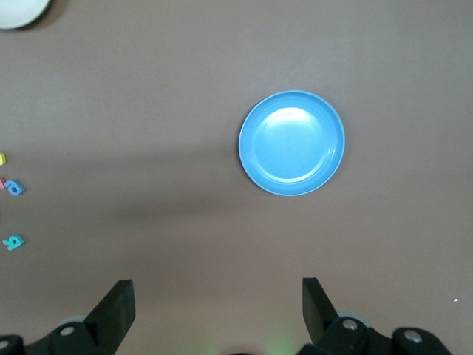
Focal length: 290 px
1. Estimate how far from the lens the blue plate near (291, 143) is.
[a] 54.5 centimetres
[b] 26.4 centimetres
[a] 54.5 centimetres
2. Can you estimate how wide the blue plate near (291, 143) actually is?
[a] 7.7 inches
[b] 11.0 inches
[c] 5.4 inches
[a] 7.7 inches
